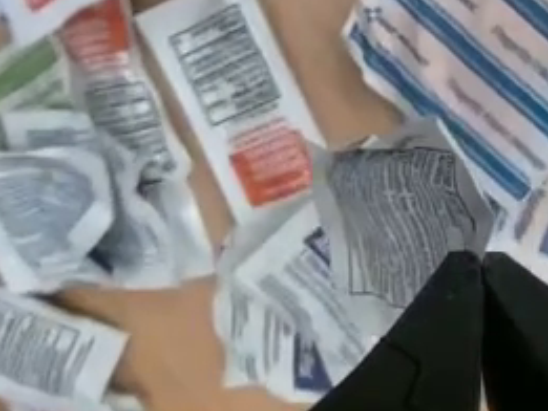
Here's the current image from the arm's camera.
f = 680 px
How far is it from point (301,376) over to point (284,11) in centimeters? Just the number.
10.2
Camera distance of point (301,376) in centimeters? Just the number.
20.2
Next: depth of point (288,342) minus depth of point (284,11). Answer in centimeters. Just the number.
3.2
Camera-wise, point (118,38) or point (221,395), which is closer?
point (118,38)
